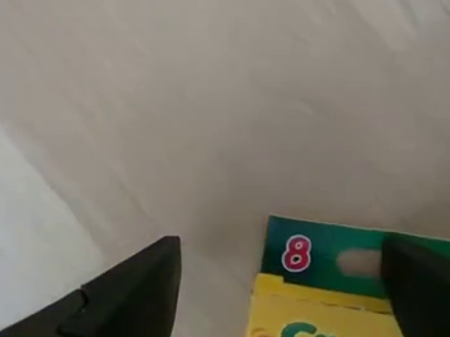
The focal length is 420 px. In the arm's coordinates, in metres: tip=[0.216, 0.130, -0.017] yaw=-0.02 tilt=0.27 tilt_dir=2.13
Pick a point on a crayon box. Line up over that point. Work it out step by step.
Crayon box: at (390, 327)
Spot straight below the gripper: (287, 255)
Error right in the picture ≈ 0.025 m
Error up in the picture ≈ -0.015 m
Picture right, in the arm's axes = (cos(yaw), sin(yaw)) = (cos(-0.02), sin(-0.02)) = (1.000, -0.020)
Picture up, in the arm's axes = (-sin(yaw), cos(yaw)) = (0.020, 1.000)
Move = error right * picture right + error up * picture up = 0.025 * (1.000, -0.020) + (-0.015) * (0.020, 1.000) = (0.025, -0.015) m
New position = tip + move = (0.216, 0.130) + (0.025, -0.015) = (0.241, 0.115) m
Distance to move = sqrt(0.025^2 + (-0.015)^2) = 0.029 m
Lined up before the move (within 0.02 m)? 0.029 >= 0.02, so no
